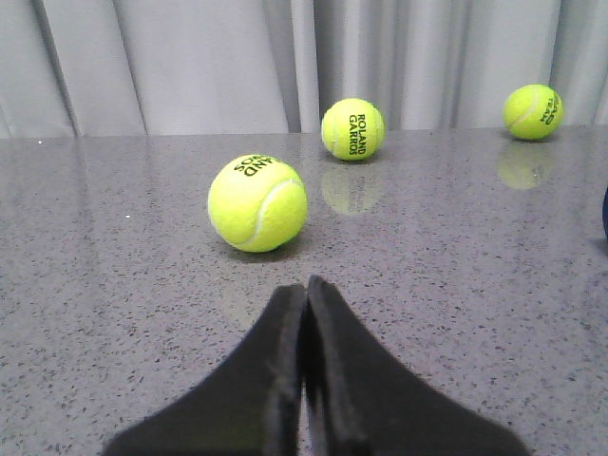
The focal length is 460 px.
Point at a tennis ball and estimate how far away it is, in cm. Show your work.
Position in the image: (256, 201)
Opposite edges: (208, 203), (307, 203)
Size in pixels = 307 - 208 = 99 px
Physical size: about 6.7 cm
Distance = focal length * physical size / size in pixels = 460 * 6.7 / 99 = 31.1 cm
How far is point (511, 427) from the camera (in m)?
0.188
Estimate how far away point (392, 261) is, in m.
0.314
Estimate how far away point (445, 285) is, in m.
0.286
